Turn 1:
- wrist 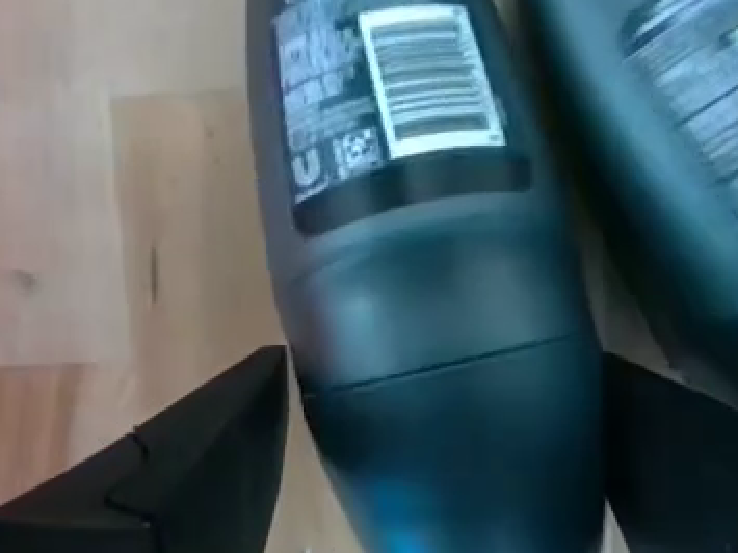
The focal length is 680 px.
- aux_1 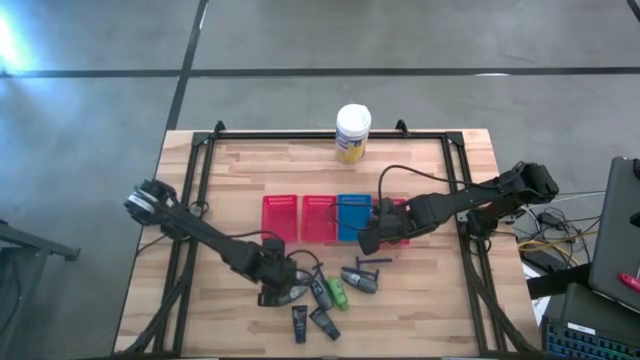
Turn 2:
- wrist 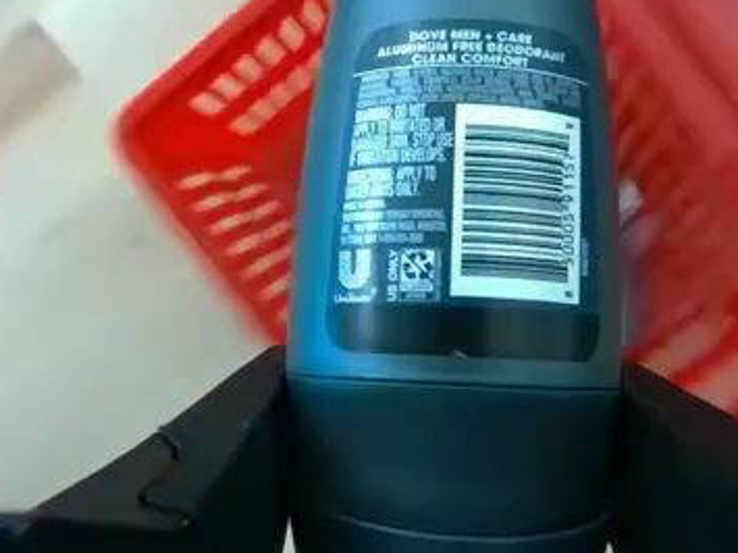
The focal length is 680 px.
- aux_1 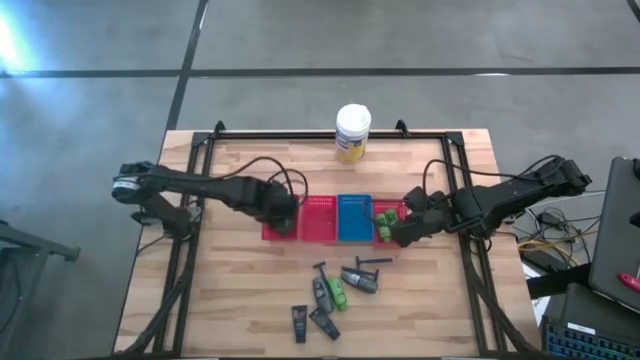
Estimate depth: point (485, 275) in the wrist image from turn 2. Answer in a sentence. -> The camera is separated from point (485, 275) in the wrist image from turn 2 by 7.9 centimetres.
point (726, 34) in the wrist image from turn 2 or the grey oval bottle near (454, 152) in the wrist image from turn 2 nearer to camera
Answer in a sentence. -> The nearer to the camera, of point (726, 34) in the wrist image from turn 2 and the grey oval bottle near (454, 152) in the wrist image from turn 2, is the grey oval bottle near (454, 152) in the wrist image from turn 2.
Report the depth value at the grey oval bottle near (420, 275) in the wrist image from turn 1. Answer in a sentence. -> The z-distance from the camera to the grey oval bottle near (420, 275) in the wrist image from turn 1 is 8.2 centimetres.
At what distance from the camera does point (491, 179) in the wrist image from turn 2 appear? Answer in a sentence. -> The scene depth at point (491, 179) in the wrist image from turn 2 is 8.1 centimetres.
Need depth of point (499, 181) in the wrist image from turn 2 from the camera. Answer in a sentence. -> Seen from the camera, point (499, 181) in the wrist image from turn 2 lies at a depth of 8.1 centimetres.
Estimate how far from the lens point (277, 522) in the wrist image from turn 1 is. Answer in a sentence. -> The depth of point (277, 522) in the wrist image from turn 1 is 12.5 centimetres.
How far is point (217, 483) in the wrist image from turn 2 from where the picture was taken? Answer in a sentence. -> In camera coordinates, point (217, 483) in the wrist image from turn 2 has a depth of 6.7 centimetres.
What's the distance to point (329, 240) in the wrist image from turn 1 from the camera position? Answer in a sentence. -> The camera sees point (329, 240) in the wrist image from turn 1 at a depth of 8.6 centimetres.
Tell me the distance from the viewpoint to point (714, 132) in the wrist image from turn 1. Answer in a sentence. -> Along the camera's viewing axis, point (714, 132) in the wrist image from turn 1 is 8.7 centimetres out.
